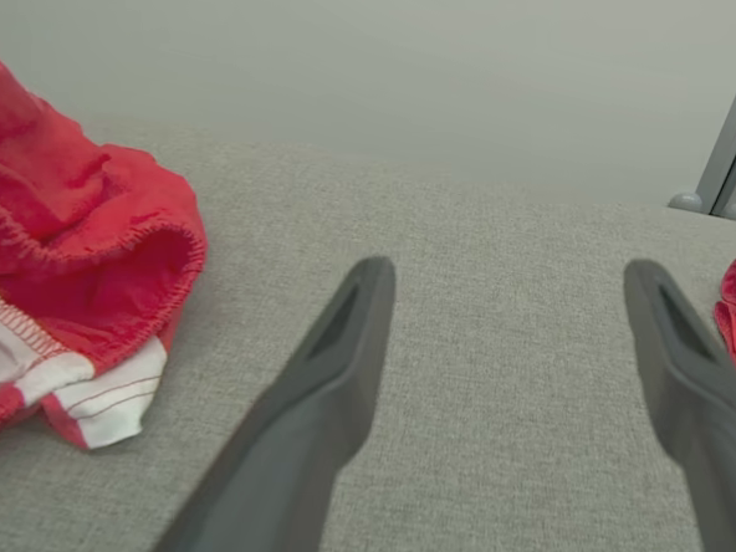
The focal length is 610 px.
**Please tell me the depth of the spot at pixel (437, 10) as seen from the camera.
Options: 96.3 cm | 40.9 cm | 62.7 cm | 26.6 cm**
62.7 cm

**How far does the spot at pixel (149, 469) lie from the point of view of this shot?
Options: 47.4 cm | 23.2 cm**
23.2 cm

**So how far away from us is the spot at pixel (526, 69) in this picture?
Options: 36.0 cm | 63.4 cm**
63.4 cm

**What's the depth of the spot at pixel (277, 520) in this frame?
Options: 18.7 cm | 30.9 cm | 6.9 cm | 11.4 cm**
6.9 cm

